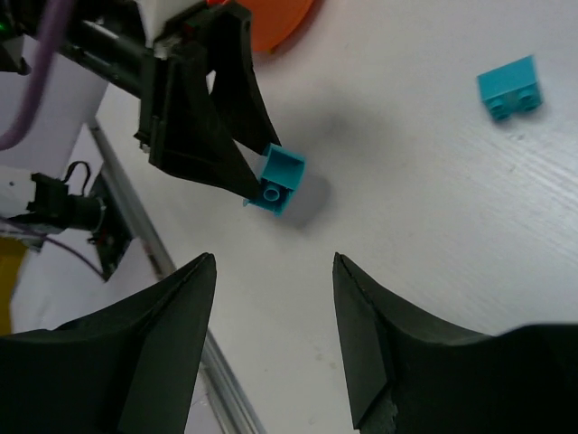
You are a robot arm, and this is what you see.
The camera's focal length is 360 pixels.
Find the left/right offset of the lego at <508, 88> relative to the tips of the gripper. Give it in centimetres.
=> Maybe 14.2cm right.
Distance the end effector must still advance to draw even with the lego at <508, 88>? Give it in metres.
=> About 0.122m, forward only.
